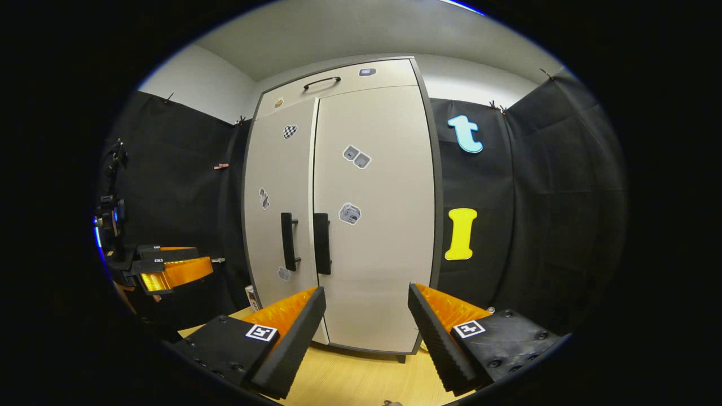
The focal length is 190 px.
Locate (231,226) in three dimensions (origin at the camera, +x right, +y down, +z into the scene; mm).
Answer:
(-771, 126, 853)

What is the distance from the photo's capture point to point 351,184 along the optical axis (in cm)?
32.2

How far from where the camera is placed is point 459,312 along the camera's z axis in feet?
0.265

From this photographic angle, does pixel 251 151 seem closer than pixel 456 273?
Yes

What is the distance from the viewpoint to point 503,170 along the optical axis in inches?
29.93

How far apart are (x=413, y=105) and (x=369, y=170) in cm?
17.4

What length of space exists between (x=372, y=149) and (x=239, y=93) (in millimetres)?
1853

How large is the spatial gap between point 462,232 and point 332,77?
92.9 centimetres

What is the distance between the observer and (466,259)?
81.0 cm

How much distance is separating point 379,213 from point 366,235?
51mm

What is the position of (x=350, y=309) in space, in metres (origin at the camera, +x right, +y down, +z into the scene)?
(-0.026, 0.250, 0.329)

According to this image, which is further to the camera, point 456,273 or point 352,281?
point 456,273

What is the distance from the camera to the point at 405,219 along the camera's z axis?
0.967 feet

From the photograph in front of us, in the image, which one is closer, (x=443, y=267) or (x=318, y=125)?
(x=318, y=125)

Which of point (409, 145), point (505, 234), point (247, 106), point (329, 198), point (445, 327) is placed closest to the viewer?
point (445, 327)

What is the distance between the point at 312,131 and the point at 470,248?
0.929m

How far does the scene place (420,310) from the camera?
101 millimetres

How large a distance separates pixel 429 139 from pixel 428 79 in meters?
1.096

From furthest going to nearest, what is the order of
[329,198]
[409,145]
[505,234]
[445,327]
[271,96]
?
[505,234]
[271,96]
[329,198]
[409,145]
[445,327]

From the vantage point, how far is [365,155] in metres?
0.313

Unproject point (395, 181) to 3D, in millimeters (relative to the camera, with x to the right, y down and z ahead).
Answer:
(56, -51, 297)

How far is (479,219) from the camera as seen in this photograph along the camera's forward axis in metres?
0.798

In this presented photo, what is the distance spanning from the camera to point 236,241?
0.857 meters
